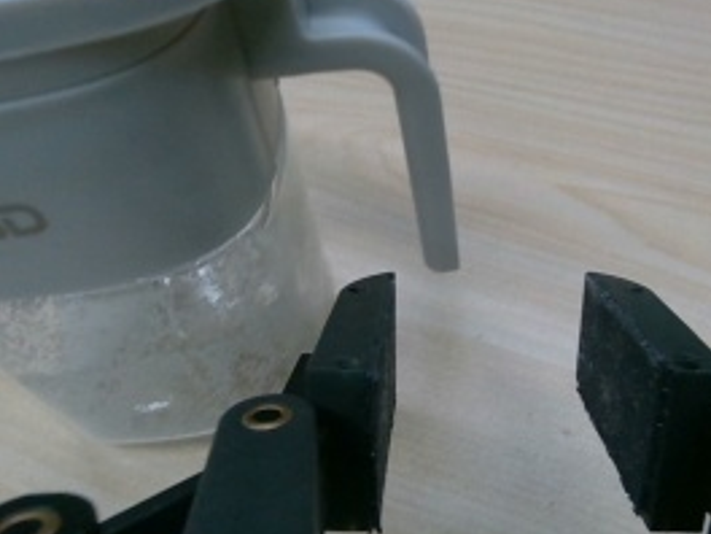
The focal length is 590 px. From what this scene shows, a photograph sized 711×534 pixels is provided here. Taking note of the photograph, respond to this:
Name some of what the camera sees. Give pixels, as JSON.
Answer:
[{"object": "grey handle", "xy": [413, 122]}]

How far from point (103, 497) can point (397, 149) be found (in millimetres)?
147

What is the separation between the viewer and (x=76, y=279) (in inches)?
4.20

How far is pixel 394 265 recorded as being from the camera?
189 mm

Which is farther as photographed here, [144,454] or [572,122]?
[572,122]

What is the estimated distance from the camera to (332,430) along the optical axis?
7.4cm

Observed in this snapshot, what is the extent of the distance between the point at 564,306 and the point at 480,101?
10.5cm

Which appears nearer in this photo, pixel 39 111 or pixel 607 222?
pixel 39 111

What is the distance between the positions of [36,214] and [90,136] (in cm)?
1.8

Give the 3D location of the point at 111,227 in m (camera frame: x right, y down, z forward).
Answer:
(-0.038, -0.006, 0.099)

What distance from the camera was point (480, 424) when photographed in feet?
0.496

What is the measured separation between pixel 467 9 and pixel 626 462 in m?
0.259

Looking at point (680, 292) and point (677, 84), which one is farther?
point (677, 84)

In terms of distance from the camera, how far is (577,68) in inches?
9.66

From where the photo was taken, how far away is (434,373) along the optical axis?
0.163 meters

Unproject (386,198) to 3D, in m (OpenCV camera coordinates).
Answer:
(0.012, -0.024, 0.208)

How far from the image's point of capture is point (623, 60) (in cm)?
24.6

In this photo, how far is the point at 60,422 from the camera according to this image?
169mm
